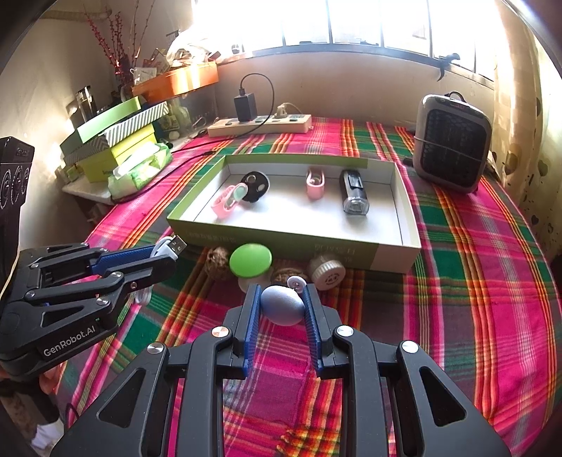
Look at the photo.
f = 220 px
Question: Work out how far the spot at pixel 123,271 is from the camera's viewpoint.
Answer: The spot at pixel 123,271 has a depth from the camera of 10.9 centimeters.

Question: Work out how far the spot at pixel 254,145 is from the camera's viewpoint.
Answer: The spot at pixel 254,145 has a depth from the camera of 40.4 centimeters.

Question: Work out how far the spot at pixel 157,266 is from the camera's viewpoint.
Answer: The spot at pixel 157,266 has a depth from the camera of 13.0 centimeters.

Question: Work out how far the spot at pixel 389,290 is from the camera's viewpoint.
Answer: The spot at pixel 389,290 has a depth from the camera of 16.1 centimeters.

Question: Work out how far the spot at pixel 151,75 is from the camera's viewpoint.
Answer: The spot at pixel 151,75 has a depth from the camera of 40.6 centimeters.

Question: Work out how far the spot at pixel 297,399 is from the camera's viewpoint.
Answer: The spot at pixel 297,399 has a depth from the camera of 11.2 centimeters.

